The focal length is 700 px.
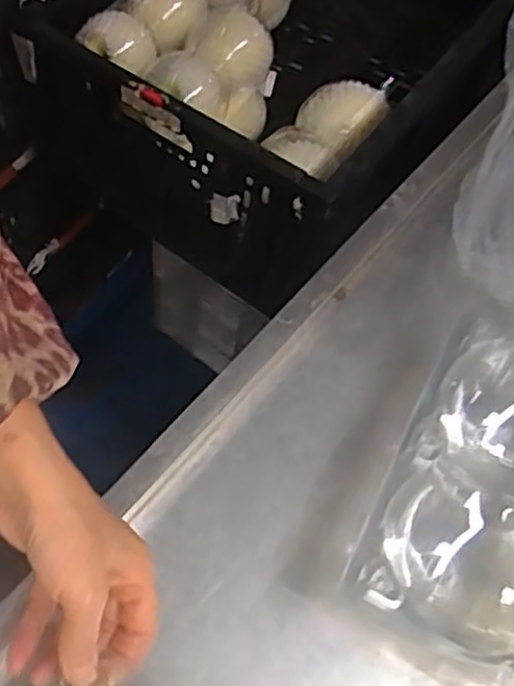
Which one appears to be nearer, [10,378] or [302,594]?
[10,378]

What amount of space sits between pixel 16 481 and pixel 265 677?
0.189 meters

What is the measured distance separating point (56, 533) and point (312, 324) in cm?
25.2

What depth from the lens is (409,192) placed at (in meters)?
0.557

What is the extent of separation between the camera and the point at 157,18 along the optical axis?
0.750 metres

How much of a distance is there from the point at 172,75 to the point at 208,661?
533mm

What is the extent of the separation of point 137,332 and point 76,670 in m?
1.137

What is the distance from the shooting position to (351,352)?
0.512 metres

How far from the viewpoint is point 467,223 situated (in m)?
0.539

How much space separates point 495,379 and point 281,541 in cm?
16.0

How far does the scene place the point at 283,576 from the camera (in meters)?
0.435

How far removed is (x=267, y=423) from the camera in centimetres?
47.7

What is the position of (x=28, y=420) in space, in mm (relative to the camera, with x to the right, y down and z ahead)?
(-112, 37, 329)

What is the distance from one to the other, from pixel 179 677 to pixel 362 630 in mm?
106

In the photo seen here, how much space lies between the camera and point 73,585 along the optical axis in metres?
0.319

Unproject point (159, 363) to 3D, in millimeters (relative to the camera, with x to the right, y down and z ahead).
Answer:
(-208, 41, 1448)

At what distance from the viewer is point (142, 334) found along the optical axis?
1.446 m

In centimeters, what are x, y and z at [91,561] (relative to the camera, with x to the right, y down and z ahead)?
(-7.8, 10.0, 32.2)

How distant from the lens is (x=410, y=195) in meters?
0.557
